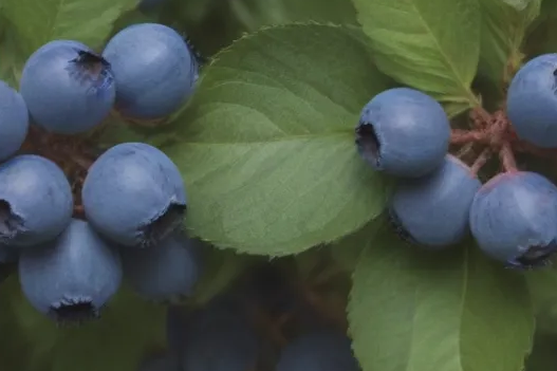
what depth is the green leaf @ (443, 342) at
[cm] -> 21.4cm
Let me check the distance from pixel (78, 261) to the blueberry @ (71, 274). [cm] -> 0.2cm
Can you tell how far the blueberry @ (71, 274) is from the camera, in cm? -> 21.0cm
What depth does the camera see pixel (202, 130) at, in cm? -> 22.3cm
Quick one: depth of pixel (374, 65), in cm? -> 22.5cm
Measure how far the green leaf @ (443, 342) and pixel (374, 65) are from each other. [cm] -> 3.9cm
